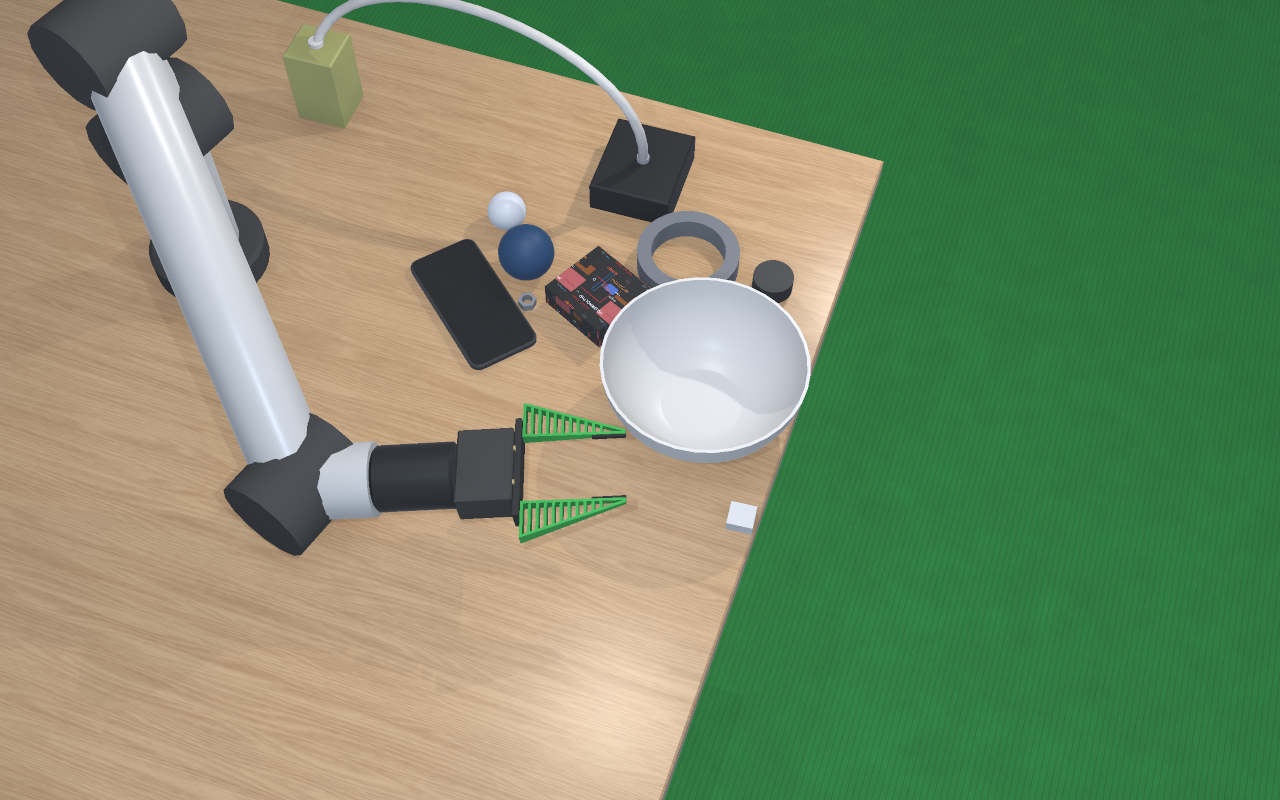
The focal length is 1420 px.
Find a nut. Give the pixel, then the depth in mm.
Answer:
(529, 305), 1421 mm

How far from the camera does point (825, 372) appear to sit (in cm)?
246.7

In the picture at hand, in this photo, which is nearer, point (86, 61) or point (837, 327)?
point (86, 61)

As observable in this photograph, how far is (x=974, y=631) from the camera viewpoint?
7.256 feet

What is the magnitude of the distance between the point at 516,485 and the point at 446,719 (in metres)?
0.206

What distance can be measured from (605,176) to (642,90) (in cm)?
140.2

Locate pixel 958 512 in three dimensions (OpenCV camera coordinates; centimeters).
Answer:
(52.1, 18.4, 232.3)

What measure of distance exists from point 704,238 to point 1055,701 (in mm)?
1078

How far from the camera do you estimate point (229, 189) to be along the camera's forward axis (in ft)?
4.950

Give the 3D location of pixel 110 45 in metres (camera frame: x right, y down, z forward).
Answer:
(-0.438, -0.293, 1.175)

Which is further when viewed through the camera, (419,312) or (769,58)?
(769,58)

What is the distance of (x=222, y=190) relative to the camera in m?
1.373

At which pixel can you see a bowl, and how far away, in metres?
(704, 369), 1.387 metres

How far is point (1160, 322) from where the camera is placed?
2.530 metres

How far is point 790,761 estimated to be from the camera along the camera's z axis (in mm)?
2099

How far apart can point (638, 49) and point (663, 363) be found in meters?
1.643

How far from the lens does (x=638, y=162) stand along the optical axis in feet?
4.866

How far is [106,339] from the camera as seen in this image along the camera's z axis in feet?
4.608

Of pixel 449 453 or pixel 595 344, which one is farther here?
pixel 595 344
